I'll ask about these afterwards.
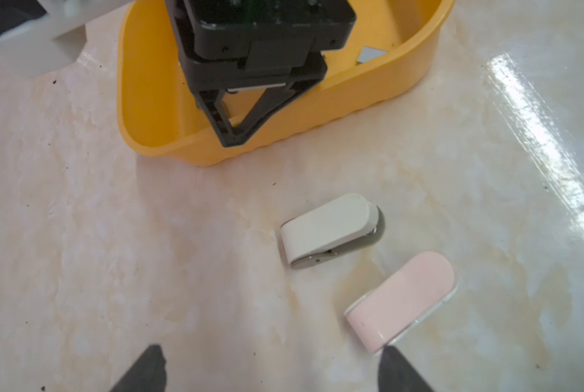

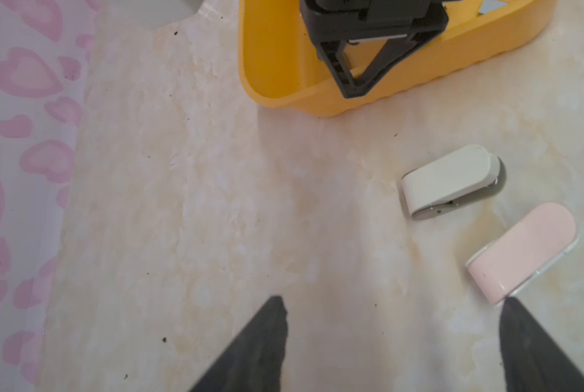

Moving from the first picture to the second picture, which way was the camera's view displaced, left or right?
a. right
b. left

b

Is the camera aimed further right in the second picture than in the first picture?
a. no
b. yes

a

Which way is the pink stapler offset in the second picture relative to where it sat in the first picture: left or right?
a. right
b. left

a

